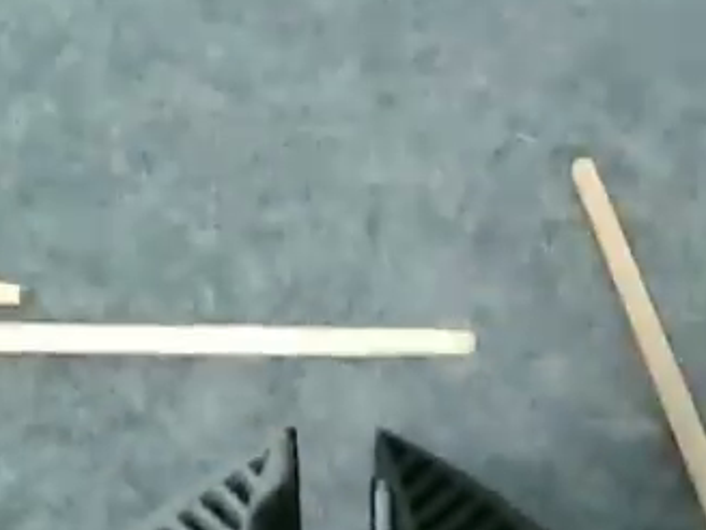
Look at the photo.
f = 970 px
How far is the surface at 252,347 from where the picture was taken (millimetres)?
207 mm.

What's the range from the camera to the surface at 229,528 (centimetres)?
10.6 cm.

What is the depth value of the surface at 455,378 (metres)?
0.204 m.

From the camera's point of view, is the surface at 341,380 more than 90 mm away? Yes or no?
Yes.

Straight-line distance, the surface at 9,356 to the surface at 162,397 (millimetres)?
34 mm.

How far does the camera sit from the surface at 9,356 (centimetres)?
20.8 cm.

